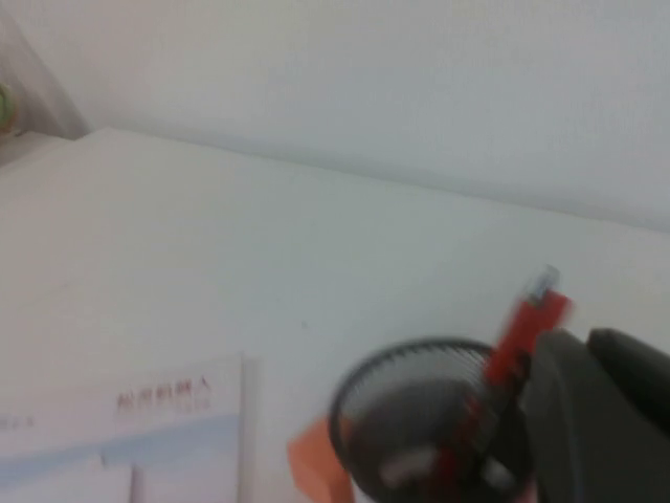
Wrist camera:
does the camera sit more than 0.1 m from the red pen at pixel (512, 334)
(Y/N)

Y

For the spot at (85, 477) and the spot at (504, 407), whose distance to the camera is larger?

the spot at (85, 477)

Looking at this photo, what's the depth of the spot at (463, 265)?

0.511 m

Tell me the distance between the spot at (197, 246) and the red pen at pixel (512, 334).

0.416 m

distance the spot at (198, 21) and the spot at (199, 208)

0.197 m

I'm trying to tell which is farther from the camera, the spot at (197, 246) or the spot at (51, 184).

the spot at (51, 184)

